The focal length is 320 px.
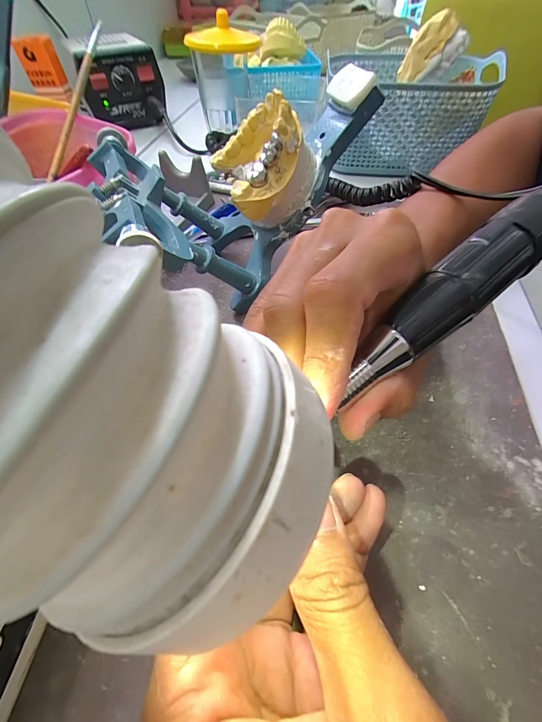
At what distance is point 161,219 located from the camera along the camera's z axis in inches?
6.87

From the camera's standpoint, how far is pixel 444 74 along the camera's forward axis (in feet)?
0.953

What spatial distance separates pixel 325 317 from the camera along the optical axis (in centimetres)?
10.2

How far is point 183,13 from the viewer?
785 mm

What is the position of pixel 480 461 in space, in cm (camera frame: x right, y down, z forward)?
(10.5, 5.0, 16.1)

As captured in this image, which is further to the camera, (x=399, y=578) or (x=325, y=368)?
(x=399, y=578)

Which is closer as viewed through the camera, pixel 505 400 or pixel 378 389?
pixel 378 389

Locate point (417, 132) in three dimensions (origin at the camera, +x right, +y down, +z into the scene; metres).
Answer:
(0.145, -0.227, 0.321)

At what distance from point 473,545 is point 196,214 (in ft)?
0.827

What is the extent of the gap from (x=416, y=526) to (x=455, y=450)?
46mm

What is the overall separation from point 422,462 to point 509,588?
0.182ft

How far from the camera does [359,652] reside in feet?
0.231

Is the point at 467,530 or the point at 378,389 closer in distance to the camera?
the point at 378,389

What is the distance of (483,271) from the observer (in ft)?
0.405

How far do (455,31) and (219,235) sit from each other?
0.277m

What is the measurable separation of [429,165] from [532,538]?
359 millimetres

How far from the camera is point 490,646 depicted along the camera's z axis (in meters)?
0.119

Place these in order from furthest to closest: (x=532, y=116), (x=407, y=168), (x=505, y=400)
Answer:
(x=407, y=168)
(x=532, y=116)
(x=505, y=400)

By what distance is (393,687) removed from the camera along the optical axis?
0.214 feet

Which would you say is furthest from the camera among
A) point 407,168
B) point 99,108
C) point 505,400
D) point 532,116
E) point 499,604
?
point 99,108

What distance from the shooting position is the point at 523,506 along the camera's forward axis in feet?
0.487

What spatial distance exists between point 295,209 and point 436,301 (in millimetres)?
113

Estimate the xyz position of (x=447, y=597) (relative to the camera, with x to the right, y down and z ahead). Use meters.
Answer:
(0.070, 0.094, 0.128)
